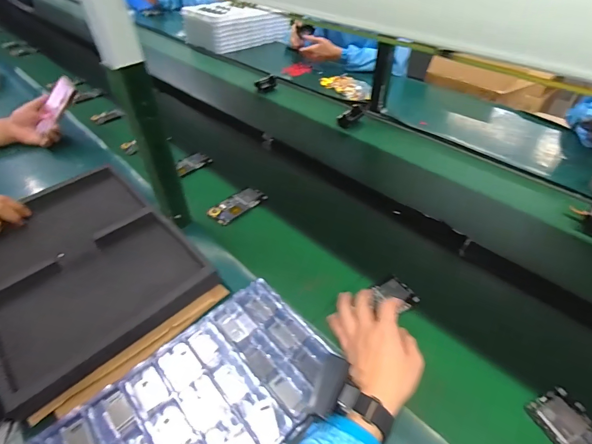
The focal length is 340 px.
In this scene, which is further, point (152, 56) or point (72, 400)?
point (152, 56)

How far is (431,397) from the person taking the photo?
23.30 inches

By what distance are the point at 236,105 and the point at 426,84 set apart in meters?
0.75

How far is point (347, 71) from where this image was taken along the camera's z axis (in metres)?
1.33

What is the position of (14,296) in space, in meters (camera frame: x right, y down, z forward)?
(-0.455, 0.120, 0.566)

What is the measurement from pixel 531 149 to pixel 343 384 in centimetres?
92.9

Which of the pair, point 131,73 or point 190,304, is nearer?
point 131,73

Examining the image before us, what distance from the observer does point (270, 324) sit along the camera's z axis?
518 millimetres

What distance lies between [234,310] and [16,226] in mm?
484

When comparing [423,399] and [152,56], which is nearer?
[423,399]

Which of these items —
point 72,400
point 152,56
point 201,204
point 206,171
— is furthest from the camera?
point 152,56

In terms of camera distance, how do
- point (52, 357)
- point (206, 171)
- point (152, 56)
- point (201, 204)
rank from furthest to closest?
point (152, 56)
point (206, 171)
point (201, 204)
point (52, 357)

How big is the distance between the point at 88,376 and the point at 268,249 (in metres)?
0.33

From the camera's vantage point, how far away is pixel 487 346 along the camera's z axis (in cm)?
58.2

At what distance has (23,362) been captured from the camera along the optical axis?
53.1 cm

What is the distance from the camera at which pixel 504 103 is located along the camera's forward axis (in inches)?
47.55

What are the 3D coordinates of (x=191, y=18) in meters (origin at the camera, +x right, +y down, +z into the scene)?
(-0.429, -0.836, 1.420)

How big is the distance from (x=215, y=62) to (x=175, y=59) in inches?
6.61

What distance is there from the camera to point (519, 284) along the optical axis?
1.890 ft

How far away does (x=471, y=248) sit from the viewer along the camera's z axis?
63.0 centimetres

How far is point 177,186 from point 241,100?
2.564 feet

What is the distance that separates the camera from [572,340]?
1.694 feet

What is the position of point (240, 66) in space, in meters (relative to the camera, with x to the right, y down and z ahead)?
(-0.246, -0.697, 1.541)
